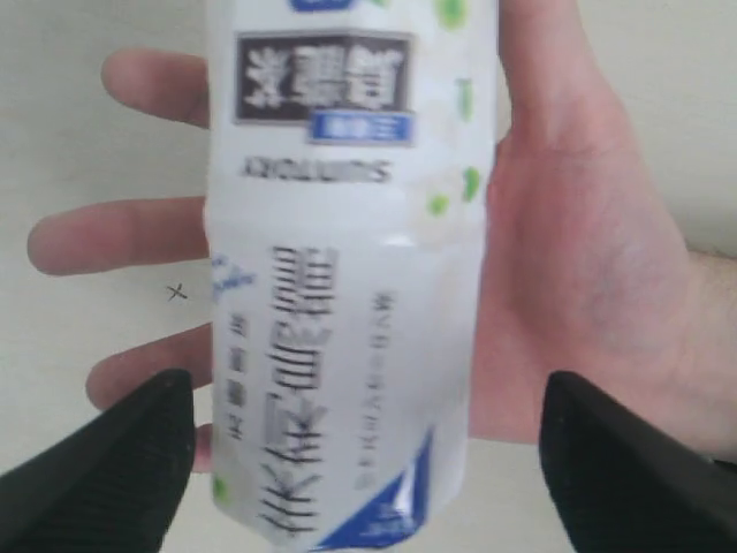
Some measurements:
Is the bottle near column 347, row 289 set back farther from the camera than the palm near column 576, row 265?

no

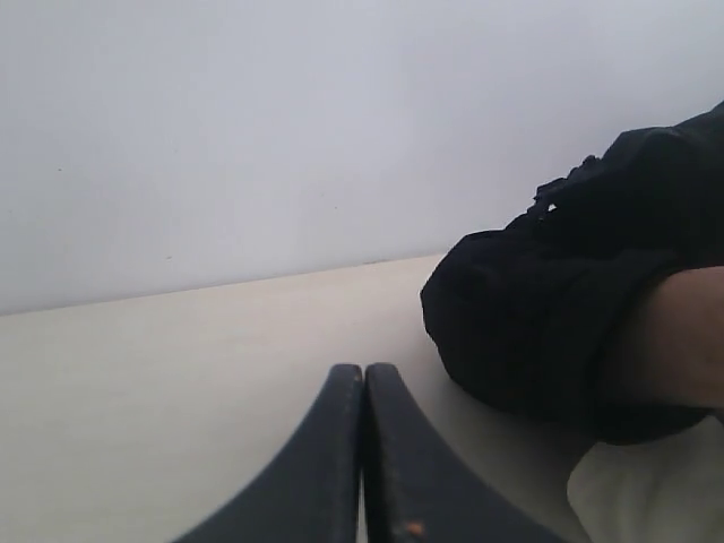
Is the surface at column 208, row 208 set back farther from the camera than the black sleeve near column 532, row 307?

yes

